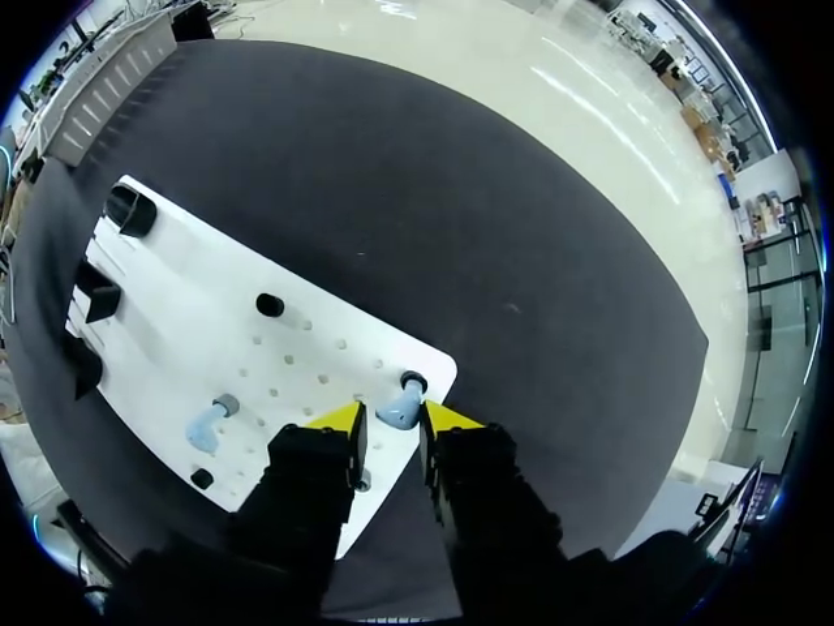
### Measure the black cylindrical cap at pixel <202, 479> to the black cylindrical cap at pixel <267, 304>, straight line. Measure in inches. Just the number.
4.6

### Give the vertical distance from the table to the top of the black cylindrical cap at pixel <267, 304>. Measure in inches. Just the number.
0.6

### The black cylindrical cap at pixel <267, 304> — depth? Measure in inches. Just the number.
4.8

